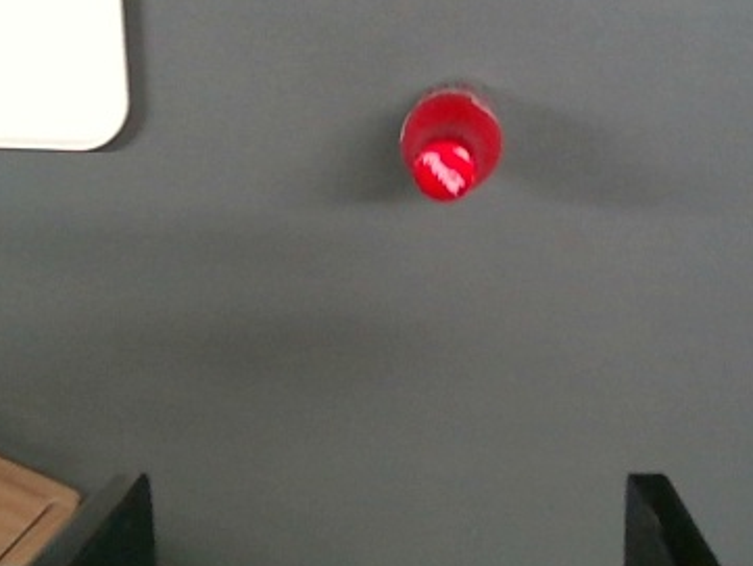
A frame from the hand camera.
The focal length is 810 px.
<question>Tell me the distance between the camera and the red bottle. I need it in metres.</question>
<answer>0.339 m or so.</answer>
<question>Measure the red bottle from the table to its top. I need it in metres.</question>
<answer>Its top is 0.191 m up.</answer>
